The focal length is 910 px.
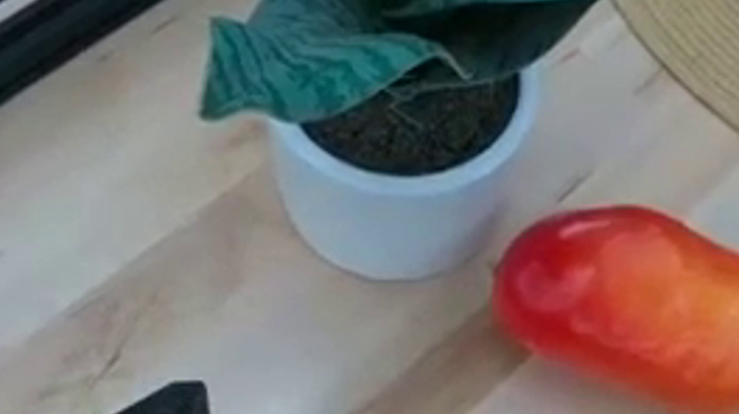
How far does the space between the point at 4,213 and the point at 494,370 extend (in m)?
0.204

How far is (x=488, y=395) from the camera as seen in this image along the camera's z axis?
335mm

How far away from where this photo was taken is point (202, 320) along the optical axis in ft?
1.142

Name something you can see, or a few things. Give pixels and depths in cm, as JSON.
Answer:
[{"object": "orange-red mango", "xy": [664, 300], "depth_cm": 29.3}]

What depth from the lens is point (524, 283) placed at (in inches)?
12.06

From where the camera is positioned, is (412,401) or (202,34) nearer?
(412,401)

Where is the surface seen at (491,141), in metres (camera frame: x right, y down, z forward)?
(0.041, -0.022, 0.304)

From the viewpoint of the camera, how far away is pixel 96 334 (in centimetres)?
34.6

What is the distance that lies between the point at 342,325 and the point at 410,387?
0.035m

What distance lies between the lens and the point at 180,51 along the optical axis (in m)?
0.404

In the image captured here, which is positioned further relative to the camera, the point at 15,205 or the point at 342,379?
the point at 15,205

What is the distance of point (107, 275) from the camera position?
35.6 cm

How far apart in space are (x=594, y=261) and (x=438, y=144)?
65 mm

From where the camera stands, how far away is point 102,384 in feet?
1.104

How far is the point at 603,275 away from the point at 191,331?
0.155 m

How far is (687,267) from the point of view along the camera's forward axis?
0.970 ft

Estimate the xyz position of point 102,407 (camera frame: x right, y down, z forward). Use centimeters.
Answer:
(-9.8, 7.4, 33.3)

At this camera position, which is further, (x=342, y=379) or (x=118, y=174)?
(x=118, y=174)
